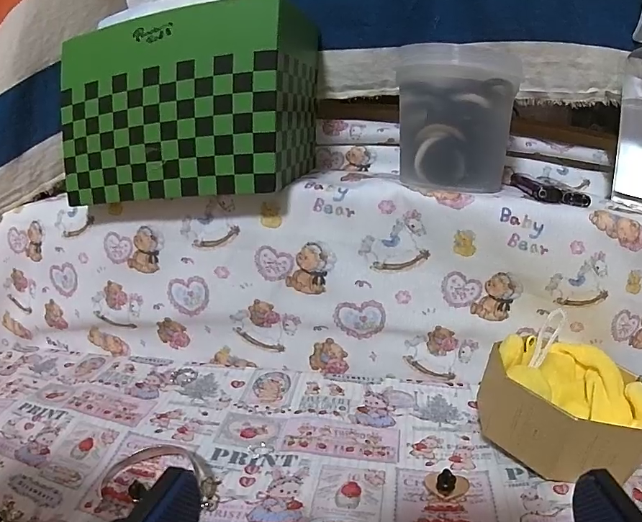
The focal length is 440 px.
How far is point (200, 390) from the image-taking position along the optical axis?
1.011 feet

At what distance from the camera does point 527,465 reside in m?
0.203

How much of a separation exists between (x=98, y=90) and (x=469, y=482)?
35.1 cm

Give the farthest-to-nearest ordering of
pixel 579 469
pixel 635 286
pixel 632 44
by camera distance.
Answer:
pixel 632 44
pixel 635 286
pixel 579 469

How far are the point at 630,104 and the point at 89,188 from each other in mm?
425

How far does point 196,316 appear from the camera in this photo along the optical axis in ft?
1.089

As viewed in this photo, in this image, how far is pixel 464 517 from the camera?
0.183 metres

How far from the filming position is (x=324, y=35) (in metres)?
0.356

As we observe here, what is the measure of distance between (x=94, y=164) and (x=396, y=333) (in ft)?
0.840

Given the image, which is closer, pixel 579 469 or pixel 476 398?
pixel 579 469

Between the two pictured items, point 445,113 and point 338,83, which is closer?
point 445,113

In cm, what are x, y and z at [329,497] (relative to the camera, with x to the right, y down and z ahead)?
(0.2, 12.1, 20.4)

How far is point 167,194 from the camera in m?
0.290

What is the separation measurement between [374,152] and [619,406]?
28.5 centimetres

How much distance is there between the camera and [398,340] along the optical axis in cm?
31.1

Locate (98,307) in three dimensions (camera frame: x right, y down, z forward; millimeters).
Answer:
(-193, 32, 346)

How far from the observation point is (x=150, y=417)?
275 millimetres

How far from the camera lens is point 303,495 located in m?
0.205

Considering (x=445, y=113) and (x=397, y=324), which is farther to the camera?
(x=397, y=324)

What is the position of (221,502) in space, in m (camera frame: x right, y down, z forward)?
(-0.057, 0.124, 0.204)

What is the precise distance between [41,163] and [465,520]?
43.9cm

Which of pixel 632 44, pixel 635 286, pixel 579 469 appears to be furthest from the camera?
pixel 632 44

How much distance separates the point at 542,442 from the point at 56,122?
17.76 inches
